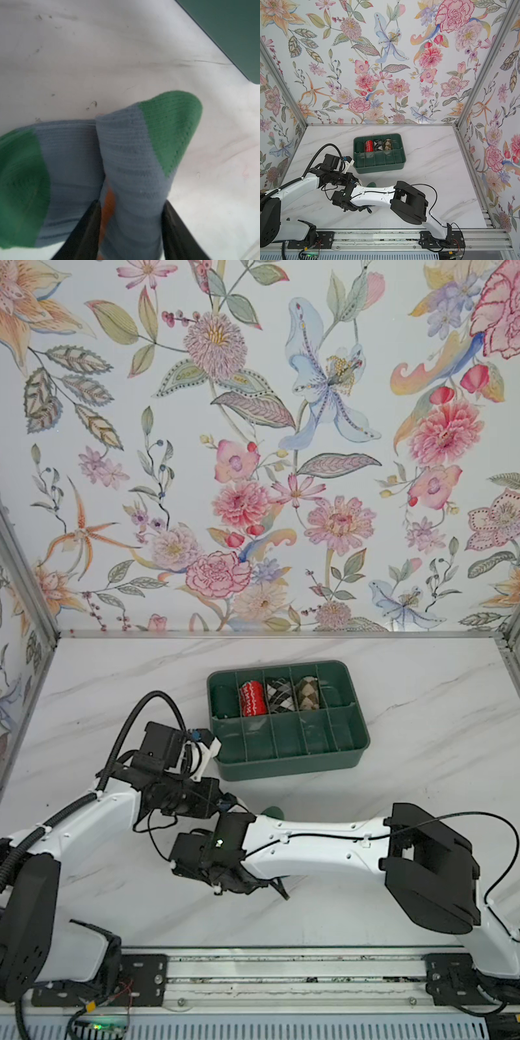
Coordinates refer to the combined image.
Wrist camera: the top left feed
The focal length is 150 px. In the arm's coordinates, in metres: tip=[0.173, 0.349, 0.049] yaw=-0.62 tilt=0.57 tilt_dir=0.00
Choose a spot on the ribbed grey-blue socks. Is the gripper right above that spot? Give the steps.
Ribbed grey-blue socks: at (73, 159)
Spot straight below the gripper: (128, 208)
Offset right in the picture ≈ -0.027 m
Offset up in the picture ≈ 0.025 m
Picture right, in the arm's axes = (cos(yaw), sin(yaw)) = (cos(-0.62), sin(-0.62)) = (0.814, -0.581)
Picture up, in the arm's axes = (-sin(yaw), cos(yaw)) = (0.581, 0.814)
Move = offset right × picture right + offset up × picture up = -0.027 × (0.814, -0.581) + 0.025 × (0.581, 0.814) = (-0.007, 0.036) m
Target = tip + move = (0.173, 0.349) + (-0.007, 0.036) = (0.166, 0.385) m
Distance to move = √((-0.007)² + 0.036²) = 0.037 m
Lined up (within 0.02 m)? 0.037 ≥ 0.02, so no
